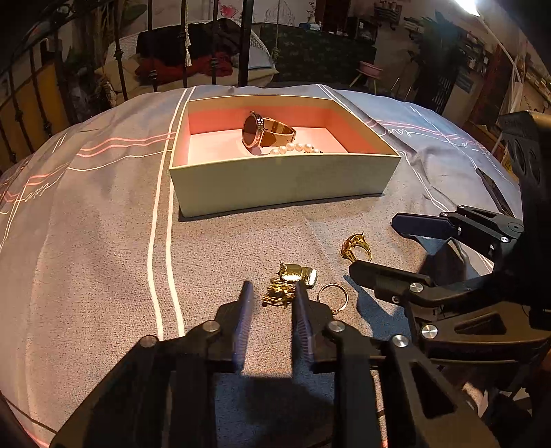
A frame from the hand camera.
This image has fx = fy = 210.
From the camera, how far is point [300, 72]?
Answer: 2000 millimeters
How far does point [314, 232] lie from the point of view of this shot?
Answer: 157 millimeters
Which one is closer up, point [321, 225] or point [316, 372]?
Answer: Point [316, 372]
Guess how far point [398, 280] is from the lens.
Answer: 96 millimeters
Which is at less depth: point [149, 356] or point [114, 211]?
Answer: Point [149, 356]
